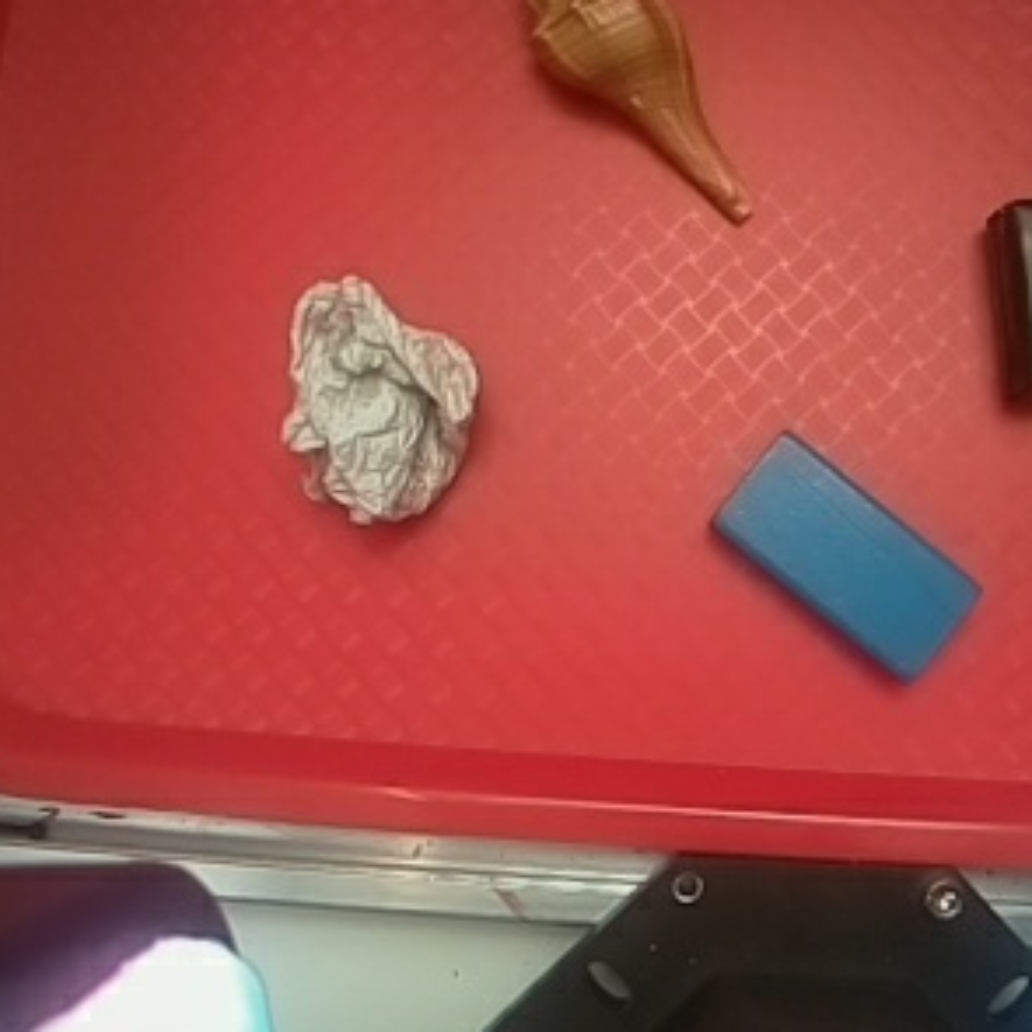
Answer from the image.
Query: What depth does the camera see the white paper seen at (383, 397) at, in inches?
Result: 10.1 inches
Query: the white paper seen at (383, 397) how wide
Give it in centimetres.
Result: 4.0 centimetres
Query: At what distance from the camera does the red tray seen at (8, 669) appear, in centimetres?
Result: 29.4 centimetres
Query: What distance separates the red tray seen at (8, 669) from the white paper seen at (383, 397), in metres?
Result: 0.132 metres
